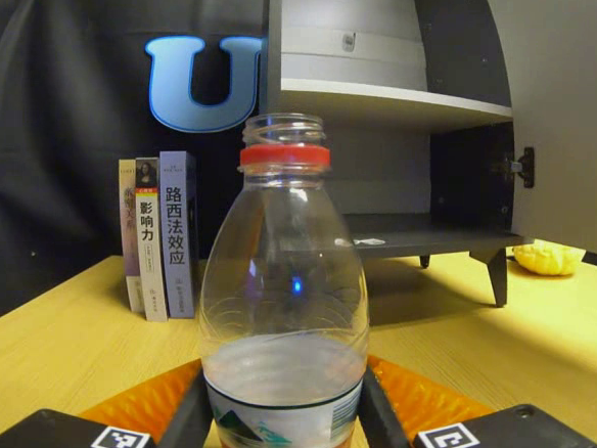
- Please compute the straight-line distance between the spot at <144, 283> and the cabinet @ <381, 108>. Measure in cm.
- around 42.4 centimeters
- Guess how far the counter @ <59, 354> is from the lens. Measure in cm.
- around 28.6 centimeters
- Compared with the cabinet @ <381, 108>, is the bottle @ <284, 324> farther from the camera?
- no
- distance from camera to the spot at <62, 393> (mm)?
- around 220 millimeters
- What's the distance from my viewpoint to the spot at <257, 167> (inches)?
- around 4.0 inches
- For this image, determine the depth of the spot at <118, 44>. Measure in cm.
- around 62.9 centimeters
